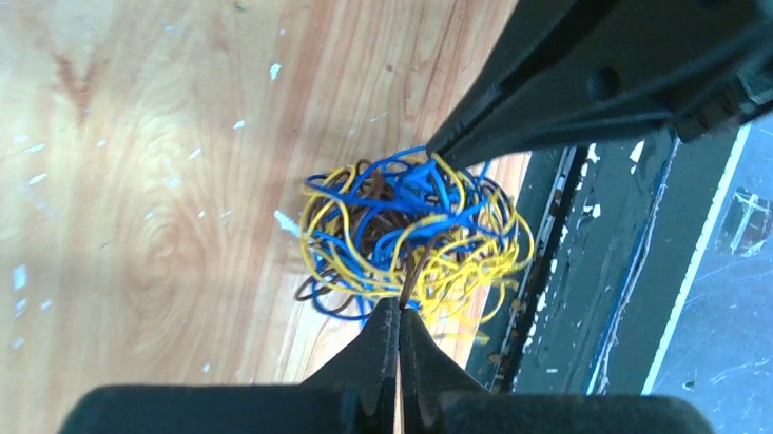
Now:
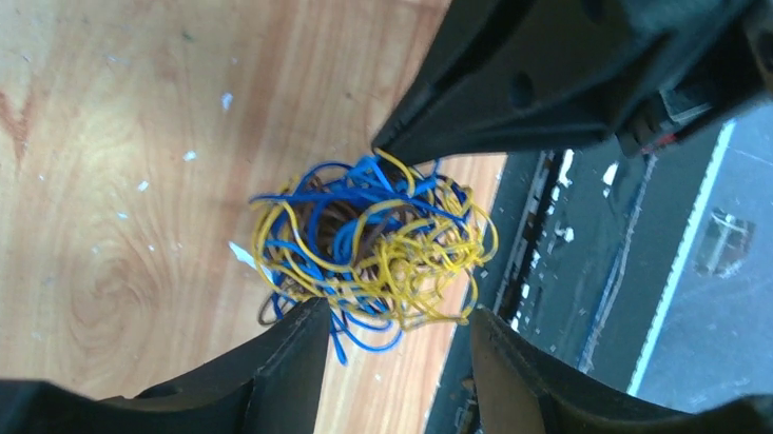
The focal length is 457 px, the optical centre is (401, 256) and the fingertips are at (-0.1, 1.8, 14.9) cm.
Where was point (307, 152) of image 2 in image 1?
[350, 122]
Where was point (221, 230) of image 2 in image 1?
[267, 198]
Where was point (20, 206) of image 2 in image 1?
[81, 171]
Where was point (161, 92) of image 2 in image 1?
[214, 61]
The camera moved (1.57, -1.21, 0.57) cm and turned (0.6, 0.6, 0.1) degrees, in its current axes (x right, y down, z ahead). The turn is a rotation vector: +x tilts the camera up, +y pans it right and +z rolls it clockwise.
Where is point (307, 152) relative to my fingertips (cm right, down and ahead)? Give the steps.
In image 1: (350, 122)
Lens distortion: small
Corrected for the turn = (350, 122) rotated by (-0.6, -0.6, -0.1) degrees = (345, 127)
Shift in x = 345 − 307 = 38 px
Pixels from centre = 345 − 401 = -56 px
Depth = (focal length × move right − pixels from centre × move ahead) / shift = (457 × 1.57 − (-56) × 0.57) / 38 = (717.49 − (-31.92)) / 38 = 749.41 / 38 = 19.7 cm
Right of the camera = (x − centre x) × depth / focal length = (307 − 401) × 19.7 / 457 = -4.1 cm
Down from the camera = (y − centre y) × depth / focal length = (152 − 256) × 19.7 / 457 = -4.5 cm
From the fingertips = (right, down, depth) − fingertips = (-4.1, -4.5, 19.7) − (-0.1, 1.8, 14.9) = (-4.0, -6.3, 4.8) cm
If I closed now, would that point be between the fingertips? no
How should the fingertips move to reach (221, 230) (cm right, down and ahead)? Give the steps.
In image 1: (267, 198)
Lens distortion: small
Corrected for the turn = (267, 198) rotated by (-0.6, -0.6, -0.1) degrees = (262, 203)
Shift in x = 262 − 221 = 41 px
Pixels from centre = 262 − 401 = -139 px
Depth = (focal length × move right − pixels from centre × move ahead) / shift = (457 × 1.57 − (-139) × 0.57) / 41 = (717.49 − (-79.23)) / 41 = 796.72 / 41 = 19.4 cm
Right of the camera = (x − centre x) × depth / focal length = (221 − 401) × 19.4 / 457 = -7.6 cm
Down from the camera = (y − centre y) × depth / focal length = (230 − 256) × 19.4 / 457 = -1.1 cm
From the fingertips = (right, down, depth) − fingertips = (-7.6, -1.1, 19.4) − (-0.1, 1.8, 14.9) = (-7.5, -2.9, 4.5) cm
If I closed now, would that point be between the fingertips? no
